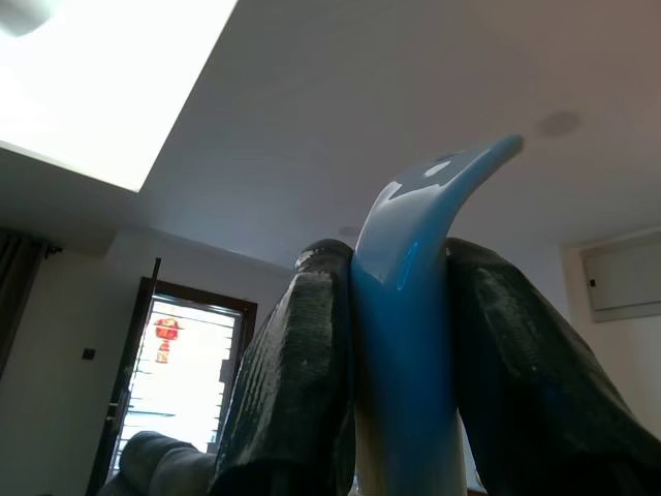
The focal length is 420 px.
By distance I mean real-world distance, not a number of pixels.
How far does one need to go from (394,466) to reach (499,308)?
39 millimetres

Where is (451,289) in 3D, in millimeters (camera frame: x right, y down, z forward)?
(21, 8, 73)

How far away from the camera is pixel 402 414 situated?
0.075 meters

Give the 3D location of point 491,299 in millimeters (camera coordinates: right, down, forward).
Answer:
(25, 9, 64)

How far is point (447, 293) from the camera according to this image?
0.074 m

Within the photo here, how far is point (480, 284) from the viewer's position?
6.7cm

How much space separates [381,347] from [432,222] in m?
0.024

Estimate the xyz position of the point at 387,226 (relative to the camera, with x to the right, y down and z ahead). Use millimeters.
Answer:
(11, -3, 78)

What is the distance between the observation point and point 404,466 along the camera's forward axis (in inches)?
3.05

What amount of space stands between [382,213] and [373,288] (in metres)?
0.016

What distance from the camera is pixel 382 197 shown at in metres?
0.089

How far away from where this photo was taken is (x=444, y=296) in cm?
7.4

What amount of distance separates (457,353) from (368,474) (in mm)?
33

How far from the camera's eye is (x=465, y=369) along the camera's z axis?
0.066m

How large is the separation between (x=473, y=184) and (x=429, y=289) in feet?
0.075

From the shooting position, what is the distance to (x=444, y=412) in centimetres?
7.5

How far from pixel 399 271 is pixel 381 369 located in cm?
1.8

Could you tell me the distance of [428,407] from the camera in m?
0.074
